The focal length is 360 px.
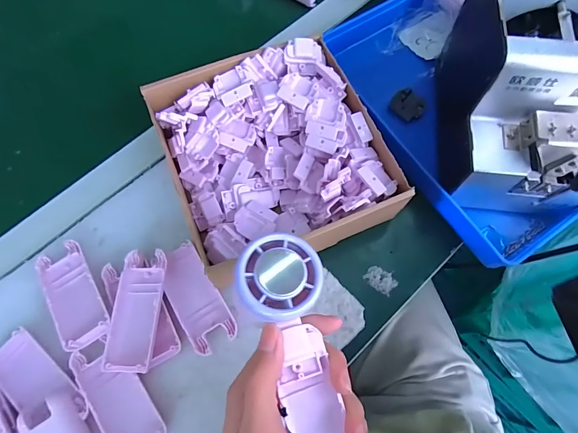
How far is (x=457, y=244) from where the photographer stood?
364 millimetres

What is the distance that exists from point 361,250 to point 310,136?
0.126 metres

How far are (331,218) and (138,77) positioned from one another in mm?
641

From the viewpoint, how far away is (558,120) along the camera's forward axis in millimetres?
280

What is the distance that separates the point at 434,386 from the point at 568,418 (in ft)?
0.620

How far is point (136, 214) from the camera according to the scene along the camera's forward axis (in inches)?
15.38

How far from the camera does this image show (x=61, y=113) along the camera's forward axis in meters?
0.651

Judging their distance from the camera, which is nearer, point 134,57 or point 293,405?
point 293,405

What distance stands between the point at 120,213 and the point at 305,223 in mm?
202

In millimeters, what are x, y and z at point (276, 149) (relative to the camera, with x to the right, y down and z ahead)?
(-12, -69, 367)

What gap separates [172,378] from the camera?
32.7 cm

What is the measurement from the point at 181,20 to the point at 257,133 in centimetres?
57.5

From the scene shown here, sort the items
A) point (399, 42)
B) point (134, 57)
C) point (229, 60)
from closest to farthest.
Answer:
1. point (229, 60)
2. point (399, 42)
3. point (134, 57)

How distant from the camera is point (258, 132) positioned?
37.3 cm

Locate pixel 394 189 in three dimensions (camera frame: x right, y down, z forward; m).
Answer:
(0.099, -0.025, 0.329)

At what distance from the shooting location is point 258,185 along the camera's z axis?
0.366 m

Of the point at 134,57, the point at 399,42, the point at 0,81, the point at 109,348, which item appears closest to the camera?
the point at 109,348

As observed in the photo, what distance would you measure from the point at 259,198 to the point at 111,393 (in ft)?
0.708

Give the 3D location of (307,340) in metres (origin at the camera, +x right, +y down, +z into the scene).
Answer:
(0.013, 0.080, 0.230)

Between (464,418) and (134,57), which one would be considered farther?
(134,57)

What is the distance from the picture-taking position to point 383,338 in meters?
0.486

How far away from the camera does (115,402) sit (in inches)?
12.35

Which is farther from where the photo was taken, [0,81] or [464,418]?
[0,81]
